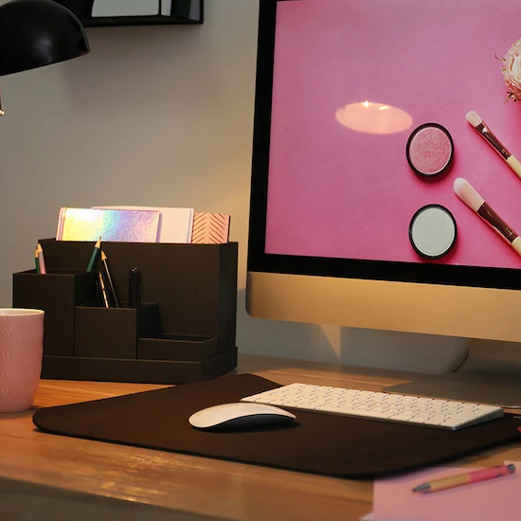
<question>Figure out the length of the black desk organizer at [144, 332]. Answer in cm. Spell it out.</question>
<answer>Twenty-six centimetres</answer>
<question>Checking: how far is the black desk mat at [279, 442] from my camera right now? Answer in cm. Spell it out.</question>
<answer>One hundred thirty-nine centimetres</answer>
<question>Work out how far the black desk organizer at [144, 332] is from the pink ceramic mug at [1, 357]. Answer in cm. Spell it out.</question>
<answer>Twenty-five centimetres</answer>
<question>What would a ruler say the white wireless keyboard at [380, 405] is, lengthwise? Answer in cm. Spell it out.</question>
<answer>Twenty-six centimetres</answer>
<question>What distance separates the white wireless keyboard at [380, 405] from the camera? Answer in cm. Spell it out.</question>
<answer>One hundred fifty-three centimetres</answer>
